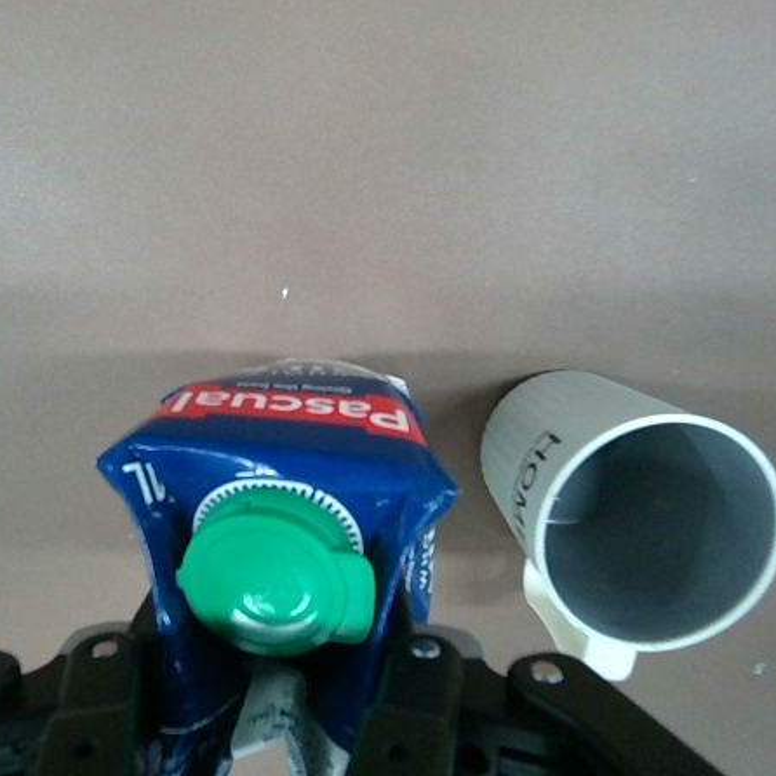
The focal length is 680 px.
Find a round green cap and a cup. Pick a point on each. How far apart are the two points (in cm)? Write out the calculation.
Round green cap: pixel (274, 576), depth ≈ 11.1 cm
Cup: pixel (644, 510), depth ≈ 28.7 cm
Offset across the image ≈ 14.8 cm
Depth offset = 28.7 − 11.1 = 17.6 cm
Distance = √(offset across the image² + depth offset²) = √(14.8² + 17.6²) = 23.0 cm
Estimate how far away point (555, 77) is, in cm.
28.2
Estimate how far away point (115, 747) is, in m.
0.085
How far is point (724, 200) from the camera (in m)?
0.290
